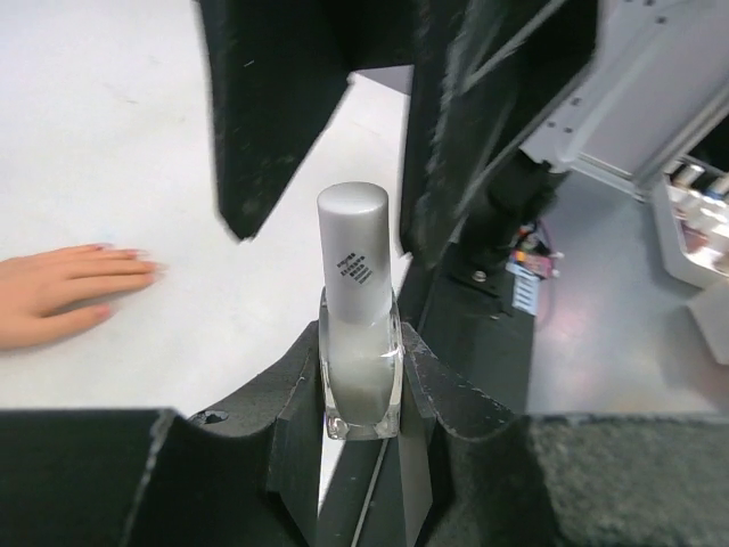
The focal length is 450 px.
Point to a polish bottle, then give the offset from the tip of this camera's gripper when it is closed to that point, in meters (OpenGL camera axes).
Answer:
(362, 359), offset (0.001, -0.003, 0.033)

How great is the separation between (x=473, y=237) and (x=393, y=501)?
0.329m

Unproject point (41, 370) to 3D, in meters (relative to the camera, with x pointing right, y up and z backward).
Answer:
(-0.271, -0.075, -0.368)

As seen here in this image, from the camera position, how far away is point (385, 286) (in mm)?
111

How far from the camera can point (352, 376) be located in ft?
0.387

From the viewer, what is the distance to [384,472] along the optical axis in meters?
0.395

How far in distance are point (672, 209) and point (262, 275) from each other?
651 mm

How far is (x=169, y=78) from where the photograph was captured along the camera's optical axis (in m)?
0.623

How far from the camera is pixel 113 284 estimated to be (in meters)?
0.408

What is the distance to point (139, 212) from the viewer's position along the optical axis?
1.583ft

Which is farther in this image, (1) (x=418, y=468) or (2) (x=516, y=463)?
(1) (x=418, y=468)

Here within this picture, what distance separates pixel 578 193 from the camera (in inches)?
28.62

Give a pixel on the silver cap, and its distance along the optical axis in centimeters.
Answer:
(354,239), 9.8 centimeters

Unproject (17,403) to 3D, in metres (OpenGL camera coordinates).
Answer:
(-0.277, -0.098, -0.350)

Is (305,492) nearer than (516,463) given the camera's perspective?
No

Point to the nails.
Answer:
(140, 254)

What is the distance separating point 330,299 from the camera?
111 millimetres

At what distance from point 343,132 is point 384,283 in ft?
1.929

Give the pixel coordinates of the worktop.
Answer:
[115,114]

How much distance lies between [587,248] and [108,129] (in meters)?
0.661

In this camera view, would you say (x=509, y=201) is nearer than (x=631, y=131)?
Yes
